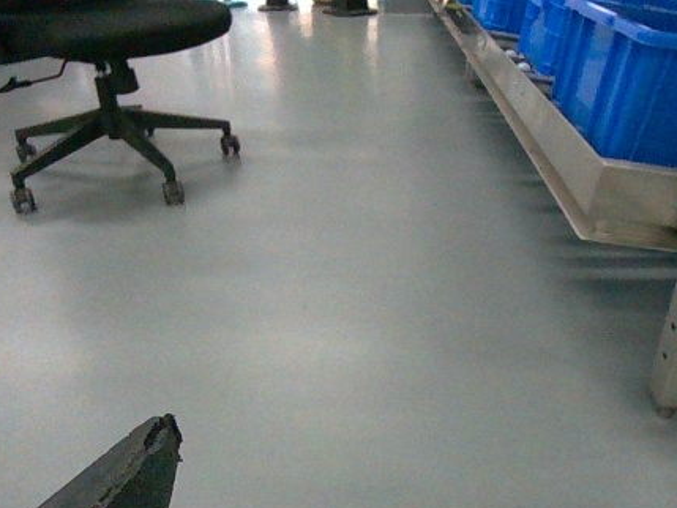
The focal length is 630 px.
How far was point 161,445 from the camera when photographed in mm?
96

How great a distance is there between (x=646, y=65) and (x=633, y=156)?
114 millimetres

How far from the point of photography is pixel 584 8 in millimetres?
937

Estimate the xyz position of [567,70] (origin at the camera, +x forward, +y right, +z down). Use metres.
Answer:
(1.009, 0.367, -0.294)

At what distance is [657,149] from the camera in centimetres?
79.8

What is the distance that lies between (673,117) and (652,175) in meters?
0.081

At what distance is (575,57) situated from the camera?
97.7 centimetres

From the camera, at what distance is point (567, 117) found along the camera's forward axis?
3.222ft

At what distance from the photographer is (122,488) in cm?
8.3

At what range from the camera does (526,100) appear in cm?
112.0

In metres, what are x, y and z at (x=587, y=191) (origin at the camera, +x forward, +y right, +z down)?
(0.798, 0.320, -0.080)

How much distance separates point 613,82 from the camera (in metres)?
0.830

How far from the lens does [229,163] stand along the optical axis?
1.890 metres

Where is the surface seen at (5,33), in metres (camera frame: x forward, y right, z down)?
(1.489, -0.748, -0.494)
